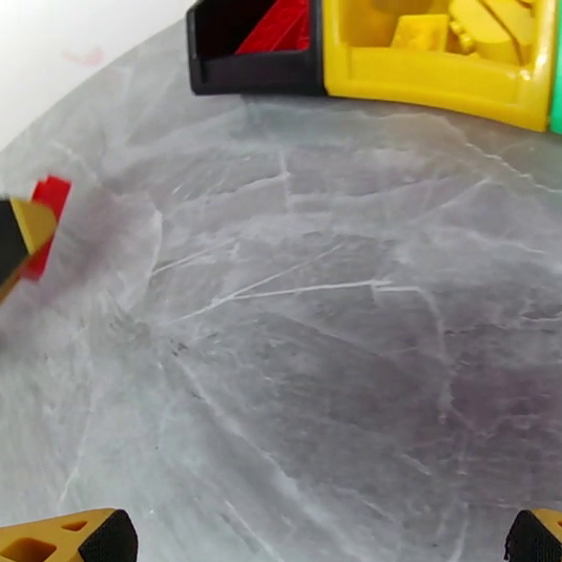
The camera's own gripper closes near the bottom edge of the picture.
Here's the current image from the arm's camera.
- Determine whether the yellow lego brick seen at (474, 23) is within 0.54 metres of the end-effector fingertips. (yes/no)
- Yes
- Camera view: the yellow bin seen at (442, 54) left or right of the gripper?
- Right
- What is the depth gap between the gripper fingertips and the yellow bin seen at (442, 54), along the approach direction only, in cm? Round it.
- 16 centimetres
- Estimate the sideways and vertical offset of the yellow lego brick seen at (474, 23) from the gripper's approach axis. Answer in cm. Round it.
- Right 8 centimetres / up 14 centimetres
